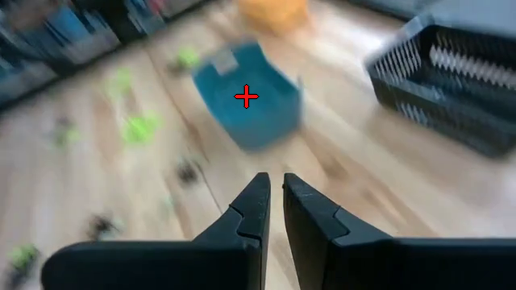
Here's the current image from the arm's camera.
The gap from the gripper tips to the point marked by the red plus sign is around 263 millimeters.
